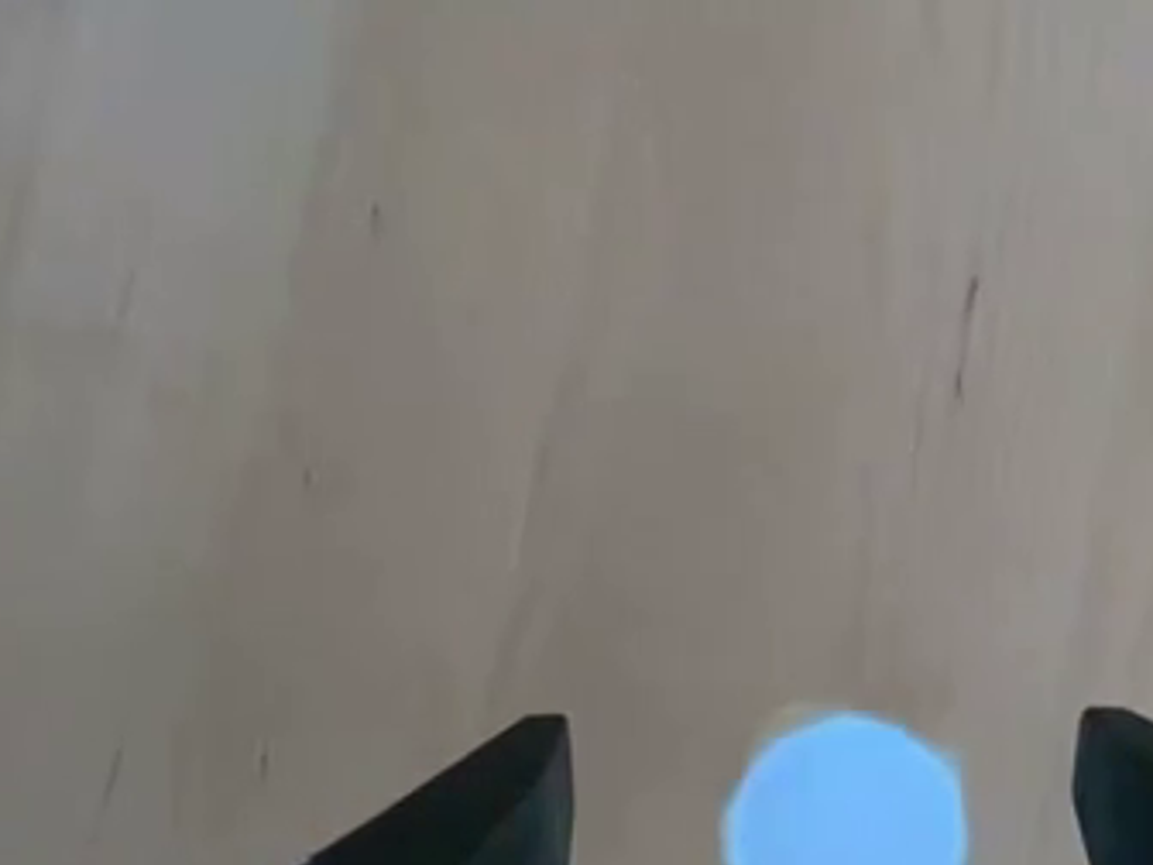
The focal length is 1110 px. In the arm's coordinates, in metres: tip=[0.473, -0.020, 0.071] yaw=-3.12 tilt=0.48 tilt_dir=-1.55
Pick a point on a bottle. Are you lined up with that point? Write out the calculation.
Bottle: at (842, 839)
Going straight down, the gripper lands at: (833, 756)
Gap right in the image ≈ 0.001 m
Gap up in the image ≈ -0.009 m
Image right, in the arm's axes = (cos(yaw), sin(yaw)) = (cos(-3.12), sin(-3.12)) = (-1.000, -0.022)
Image up, in the arm's axes = (-sin(yaw), cos(yaw)) = (0.022, -1.000)
Move = gap right * image right + gap up * image up = 0.001 * (-1.000, -0.022) + (-0.009) * (0.022, -1.000) = (-0.001, 0.009) m
Target = tip + move = (0.473, -0.020) + (-0.001, 0.009) = (0.472, -0.011) m
Distance to move = sqrt((-0.001)^2 + 0.009^2) = 0.009 m
Lined up (within 0.02 m)? 0.009 < 0.02, so yes
